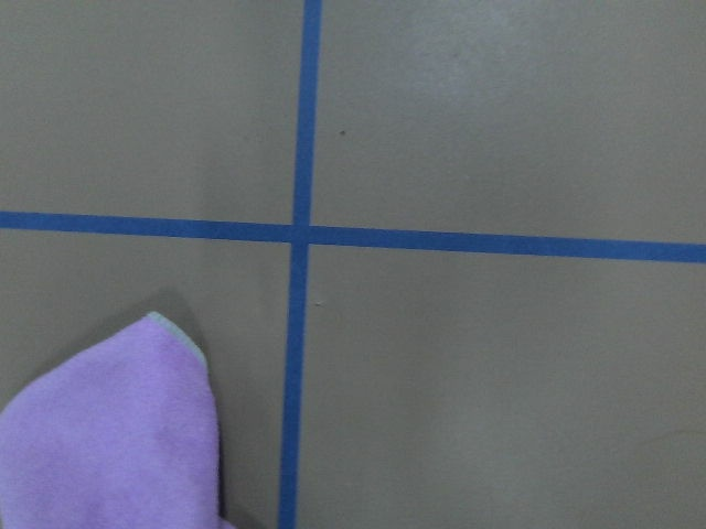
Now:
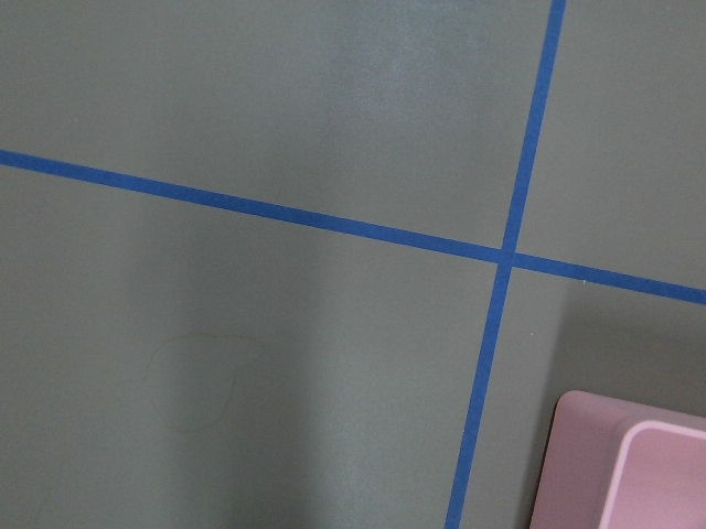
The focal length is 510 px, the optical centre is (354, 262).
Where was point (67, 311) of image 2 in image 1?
[494, 423]
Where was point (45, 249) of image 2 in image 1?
[453, 347]
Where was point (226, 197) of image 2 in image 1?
[687, 247]
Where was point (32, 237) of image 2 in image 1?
[434, 334]
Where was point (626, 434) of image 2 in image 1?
out of view
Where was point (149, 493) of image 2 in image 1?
out of view
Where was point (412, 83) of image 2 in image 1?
out of view
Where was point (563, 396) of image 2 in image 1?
out of view
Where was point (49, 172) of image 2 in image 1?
[443, 248]
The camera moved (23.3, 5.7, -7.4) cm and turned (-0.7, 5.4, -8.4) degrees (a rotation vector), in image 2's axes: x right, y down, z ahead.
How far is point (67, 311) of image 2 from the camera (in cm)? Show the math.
In image 1: (494, 423)
Lens distortion: small
With the camera's turn undone = (494, 423) rotated by (0.7, -5.4, 8.4) degrees = (419, 428)
Shift in x = 419 - 67 = 352 px
Pixels from centre = 419 - 354 = 65 px
Depth = (focal length * move right - pixels from centre * move ahead) / shift = (510 * 23.3 - 65 * (-7.4)) / 352 = (11883 - (-481)) / 352 = 12364 / 352 = 35.1 cm
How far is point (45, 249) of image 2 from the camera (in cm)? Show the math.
In image 1: (453, 347)
Lens distortion: small
With the camera's turn undone = (453, 347) rotated by (0.7, -5.4, 8.4) degrees = (391, 349)
Shift in x = 391 - 45 = 346 px
Pixels from centre = 391 - 354 = 37 px
Depth = (focal length * move right - pixels from centre * move ahead) / shift = (510 * 23.3 - 37 * (-7.4)) / 346 = (11883 - (-273.8)) / 346 = 12156.8 / 346 = 35.1 cm
